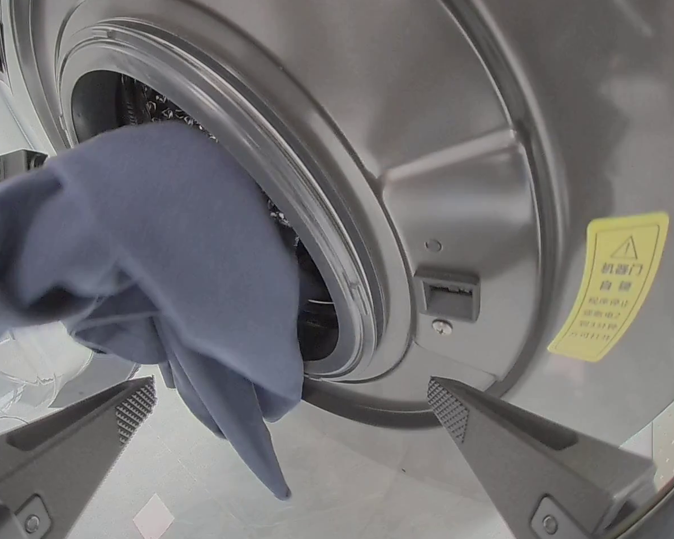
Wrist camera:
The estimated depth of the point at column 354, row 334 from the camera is 155 mm.
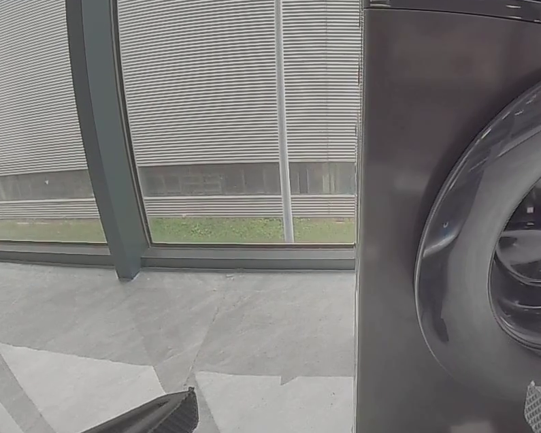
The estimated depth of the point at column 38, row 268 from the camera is 1396 mm.
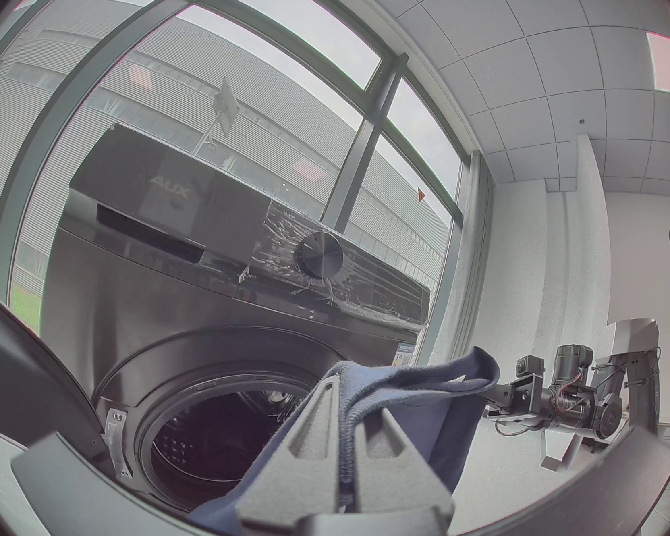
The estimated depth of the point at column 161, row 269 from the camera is 175 mm.
